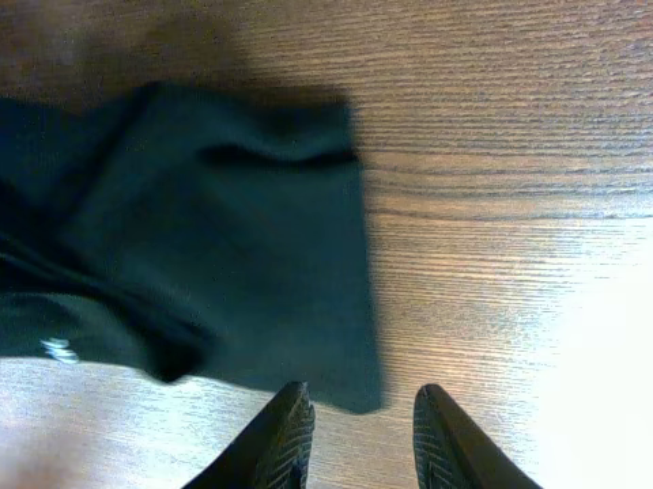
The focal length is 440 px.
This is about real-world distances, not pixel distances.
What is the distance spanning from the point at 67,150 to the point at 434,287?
0.201 m

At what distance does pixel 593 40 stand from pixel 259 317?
0.195 meters

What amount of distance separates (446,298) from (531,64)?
0.348 feet

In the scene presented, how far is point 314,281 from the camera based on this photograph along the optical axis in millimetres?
224

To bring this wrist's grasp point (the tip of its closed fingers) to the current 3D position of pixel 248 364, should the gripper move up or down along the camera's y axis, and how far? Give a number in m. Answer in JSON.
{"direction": "down", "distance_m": 0.035}

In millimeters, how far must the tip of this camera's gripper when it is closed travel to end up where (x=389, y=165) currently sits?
121

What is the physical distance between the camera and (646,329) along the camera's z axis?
0.593ft

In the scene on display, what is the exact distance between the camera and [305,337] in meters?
0.237

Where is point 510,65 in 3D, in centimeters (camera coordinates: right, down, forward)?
(7.0, -6.8, 16.2)

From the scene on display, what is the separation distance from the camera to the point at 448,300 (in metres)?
0.206

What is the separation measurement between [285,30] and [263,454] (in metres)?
0.172

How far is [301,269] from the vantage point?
224mm

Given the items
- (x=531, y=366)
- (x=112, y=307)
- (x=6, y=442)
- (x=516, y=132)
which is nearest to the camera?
(x=516, y=132)

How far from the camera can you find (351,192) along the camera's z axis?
0.656 feet

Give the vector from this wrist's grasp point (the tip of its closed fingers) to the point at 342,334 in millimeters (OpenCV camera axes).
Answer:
(1, 13, 136)

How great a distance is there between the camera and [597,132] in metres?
0.160

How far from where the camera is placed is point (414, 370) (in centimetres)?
22.7

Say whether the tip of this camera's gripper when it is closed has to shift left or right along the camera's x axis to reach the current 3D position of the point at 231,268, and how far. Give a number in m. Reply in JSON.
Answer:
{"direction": "left", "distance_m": 0.056}

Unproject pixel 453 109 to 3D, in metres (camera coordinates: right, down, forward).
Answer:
(0.052, -0.055, 0.175)

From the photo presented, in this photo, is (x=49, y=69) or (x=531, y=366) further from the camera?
(x=49, y=69)

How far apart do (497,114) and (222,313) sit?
0.171 meters

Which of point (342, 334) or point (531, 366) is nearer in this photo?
point (531, 366)

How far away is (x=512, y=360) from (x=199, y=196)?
0.173m

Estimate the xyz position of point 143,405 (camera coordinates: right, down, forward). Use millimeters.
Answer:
(-123, 109, 308)

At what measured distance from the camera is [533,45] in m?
0.157

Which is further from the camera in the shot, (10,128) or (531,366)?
(10,128)

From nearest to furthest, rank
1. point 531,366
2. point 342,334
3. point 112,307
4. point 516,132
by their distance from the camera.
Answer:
point 516,132, point 531,366, point 342,334, point 112,307
